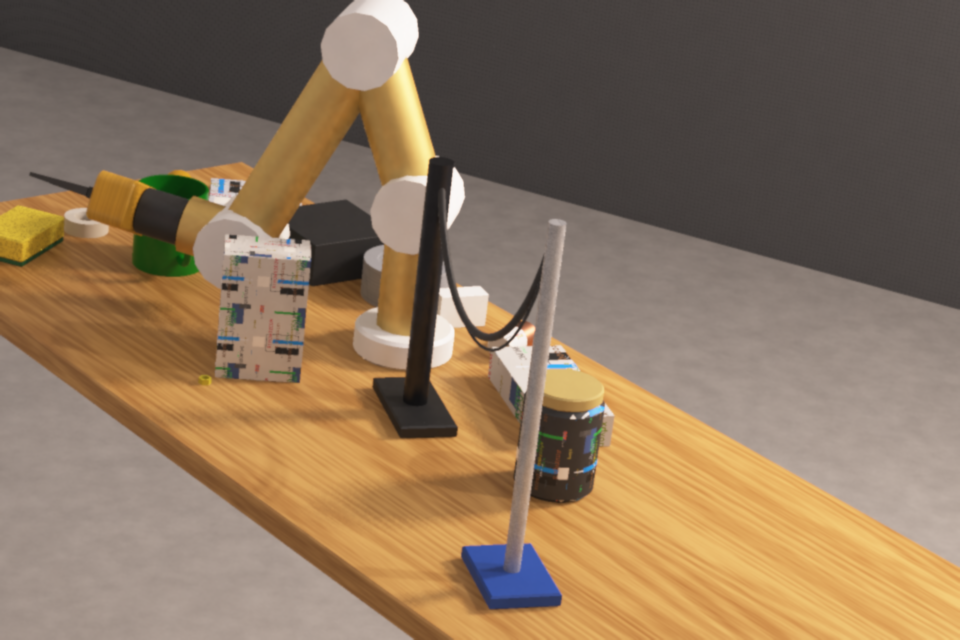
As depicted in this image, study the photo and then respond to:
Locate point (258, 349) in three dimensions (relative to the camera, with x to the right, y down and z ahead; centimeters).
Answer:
(-25.0, 3.3, 272.3)

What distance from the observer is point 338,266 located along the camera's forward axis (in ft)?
9.90

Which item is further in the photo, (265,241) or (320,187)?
(320,187)

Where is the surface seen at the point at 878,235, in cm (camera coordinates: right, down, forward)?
(88.8, -18.8, 536.8)

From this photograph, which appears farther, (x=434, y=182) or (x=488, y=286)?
(x=488, y=286)

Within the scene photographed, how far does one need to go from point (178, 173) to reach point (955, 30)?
243.3 cm

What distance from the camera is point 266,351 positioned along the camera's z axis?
2724mm

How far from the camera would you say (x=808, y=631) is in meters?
2.35

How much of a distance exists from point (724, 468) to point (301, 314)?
50.3 cm

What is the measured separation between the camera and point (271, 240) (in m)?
2.73

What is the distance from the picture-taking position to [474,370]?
2830mm

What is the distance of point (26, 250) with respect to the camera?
2.96m

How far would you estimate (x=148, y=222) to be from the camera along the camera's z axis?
2825 mm

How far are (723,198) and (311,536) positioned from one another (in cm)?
321.3

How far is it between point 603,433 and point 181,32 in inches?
140.53

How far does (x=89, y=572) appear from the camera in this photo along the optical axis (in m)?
3.87

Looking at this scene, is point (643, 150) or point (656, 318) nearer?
point (656, 318)
